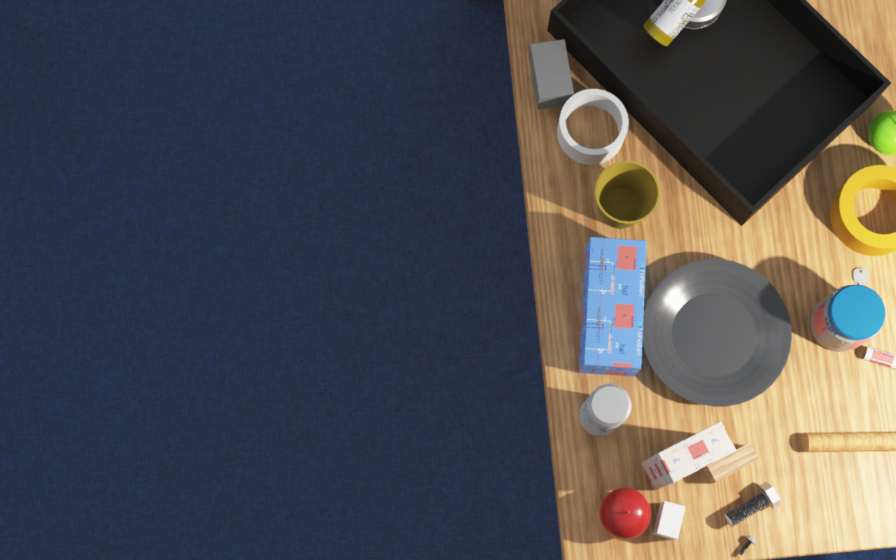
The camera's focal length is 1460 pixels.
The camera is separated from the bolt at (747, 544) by 6.2 ft.
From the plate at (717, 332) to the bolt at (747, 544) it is 0.9 ft.
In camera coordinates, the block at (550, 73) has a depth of 6.4 ft.
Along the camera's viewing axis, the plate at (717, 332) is 6.4 ft out.
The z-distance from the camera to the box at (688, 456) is 5.7 ft.
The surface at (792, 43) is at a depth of 6.6 ft.
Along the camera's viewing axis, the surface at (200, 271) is 9.0 ft out.
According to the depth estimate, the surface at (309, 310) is 9.0 ft from the camera.
